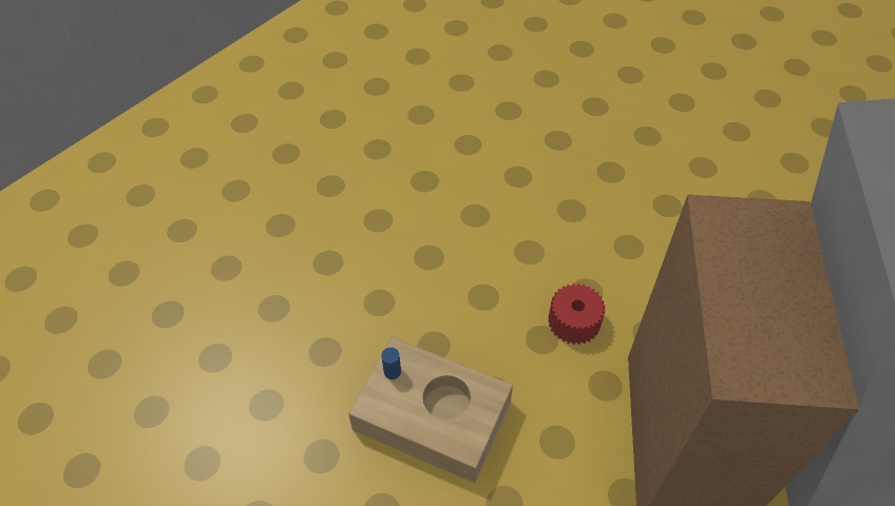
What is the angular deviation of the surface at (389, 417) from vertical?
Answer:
90°.
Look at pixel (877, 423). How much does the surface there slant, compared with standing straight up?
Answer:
0°.
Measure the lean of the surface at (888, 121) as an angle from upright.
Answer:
80°.
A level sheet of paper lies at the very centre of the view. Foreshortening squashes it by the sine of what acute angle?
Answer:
54°.
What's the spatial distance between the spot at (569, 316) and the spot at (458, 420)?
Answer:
4 in.
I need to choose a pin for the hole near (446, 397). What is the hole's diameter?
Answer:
1 in.
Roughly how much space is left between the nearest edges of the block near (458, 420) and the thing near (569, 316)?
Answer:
2 in.
